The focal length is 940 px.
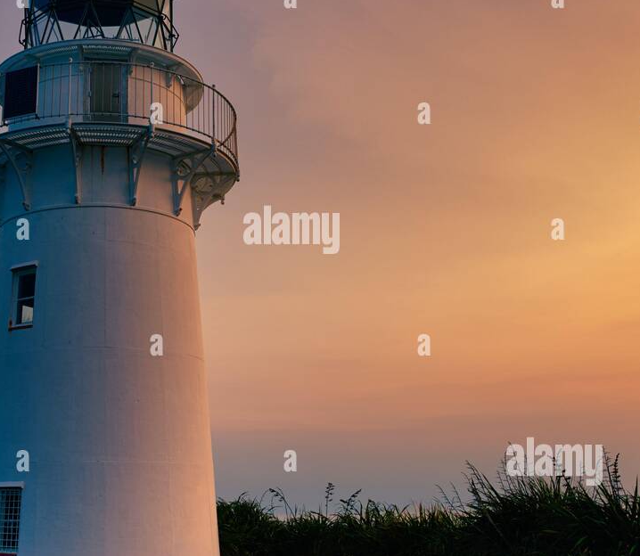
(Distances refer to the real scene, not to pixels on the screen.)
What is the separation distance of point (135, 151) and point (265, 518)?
1126 cm

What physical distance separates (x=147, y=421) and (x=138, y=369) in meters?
0.97

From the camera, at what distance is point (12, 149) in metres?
17.7

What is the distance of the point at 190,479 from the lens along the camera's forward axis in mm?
17647

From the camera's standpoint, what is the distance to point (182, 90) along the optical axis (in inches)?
759

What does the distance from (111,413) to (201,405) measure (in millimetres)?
2158

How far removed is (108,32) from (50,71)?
5.32 feet

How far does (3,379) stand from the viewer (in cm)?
1748

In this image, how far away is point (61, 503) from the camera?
1638 cm

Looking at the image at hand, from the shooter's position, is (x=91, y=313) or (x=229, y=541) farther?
(x=229, y=541)

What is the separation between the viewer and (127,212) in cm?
1776

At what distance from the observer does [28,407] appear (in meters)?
17.0

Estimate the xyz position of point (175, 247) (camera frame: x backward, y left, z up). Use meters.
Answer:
(-18.51, 2.87, 0.61)

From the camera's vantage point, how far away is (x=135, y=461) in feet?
55.4

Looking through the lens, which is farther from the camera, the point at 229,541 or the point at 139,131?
the point at 229,541

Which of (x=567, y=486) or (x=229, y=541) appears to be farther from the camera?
(x=229, y=541)

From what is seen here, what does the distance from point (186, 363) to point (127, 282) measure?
1.99 metres

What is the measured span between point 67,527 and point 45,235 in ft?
17.7

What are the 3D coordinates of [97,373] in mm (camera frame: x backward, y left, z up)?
(-16896, 4025, -1729)

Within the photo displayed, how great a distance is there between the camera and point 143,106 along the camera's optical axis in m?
18.3

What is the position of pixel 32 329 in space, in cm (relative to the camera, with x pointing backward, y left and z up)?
(-1729, 533, -95)
